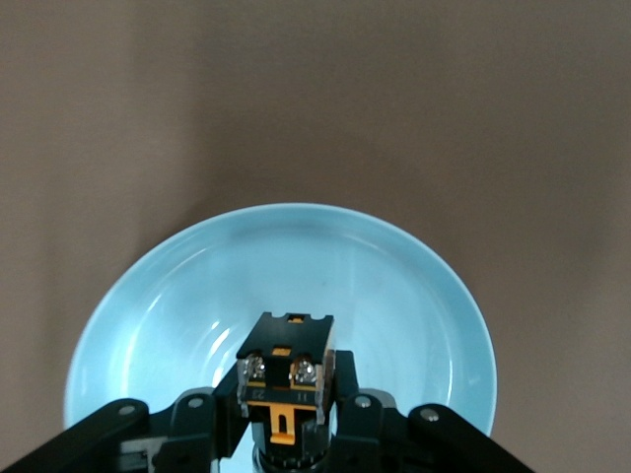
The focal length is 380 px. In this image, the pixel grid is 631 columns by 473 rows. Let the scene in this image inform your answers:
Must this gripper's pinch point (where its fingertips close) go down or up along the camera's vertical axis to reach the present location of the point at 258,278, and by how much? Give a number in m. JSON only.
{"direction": "up", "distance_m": 0.046}

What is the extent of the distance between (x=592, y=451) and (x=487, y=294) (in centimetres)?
11.7

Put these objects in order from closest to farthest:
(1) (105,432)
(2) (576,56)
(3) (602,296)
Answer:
(1) (105,432), (2) (576,56), (3) (602,296)

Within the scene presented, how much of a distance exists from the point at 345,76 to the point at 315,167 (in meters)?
0.04

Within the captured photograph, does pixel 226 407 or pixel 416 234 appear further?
pixel 416 234

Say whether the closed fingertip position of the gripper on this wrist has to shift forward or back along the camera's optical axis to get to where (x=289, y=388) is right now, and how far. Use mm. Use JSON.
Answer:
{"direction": "back", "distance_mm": 41}

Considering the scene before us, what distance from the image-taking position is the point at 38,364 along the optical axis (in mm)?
168

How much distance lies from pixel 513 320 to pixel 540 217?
53mm

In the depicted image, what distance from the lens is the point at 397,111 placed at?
16.7 centimetres

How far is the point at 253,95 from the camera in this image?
0.16m

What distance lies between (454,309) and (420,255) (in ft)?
0.10

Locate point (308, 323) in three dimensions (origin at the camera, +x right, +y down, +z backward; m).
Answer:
(-0.004, 0.031, -0.142)

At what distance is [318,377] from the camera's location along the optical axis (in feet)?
0.40

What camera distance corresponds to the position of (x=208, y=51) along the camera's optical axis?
0.505 ft

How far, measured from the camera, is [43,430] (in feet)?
0.57

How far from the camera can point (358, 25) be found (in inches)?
6.24

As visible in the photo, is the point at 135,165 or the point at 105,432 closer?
the point at 105,432

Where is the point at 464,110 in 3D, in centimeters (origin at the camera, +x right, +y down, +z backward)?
(6.5, -5.8, -17.0)

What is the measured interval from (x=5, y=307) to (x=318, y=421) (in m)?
0.14

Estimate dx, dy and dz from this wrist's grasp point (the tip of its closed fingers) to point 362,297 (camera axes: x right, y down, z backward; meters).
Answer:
(0.030, -0.037, -0.009)

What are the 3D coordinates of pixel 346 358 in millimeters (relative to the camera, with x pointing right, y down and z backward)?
(11, 46, -150)

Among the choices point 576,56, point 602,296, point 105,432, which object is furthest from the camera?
point 602,296

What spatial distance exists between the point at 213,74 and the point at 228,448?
139mm

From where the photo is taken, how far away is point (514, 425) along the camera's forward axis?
202 millimetres

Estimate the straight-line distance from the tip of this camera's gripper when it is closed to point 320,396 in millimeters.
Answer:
45

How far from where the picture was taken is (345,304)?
0.569 feet

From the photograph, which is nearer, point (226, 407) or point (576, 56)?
point (226, 407)
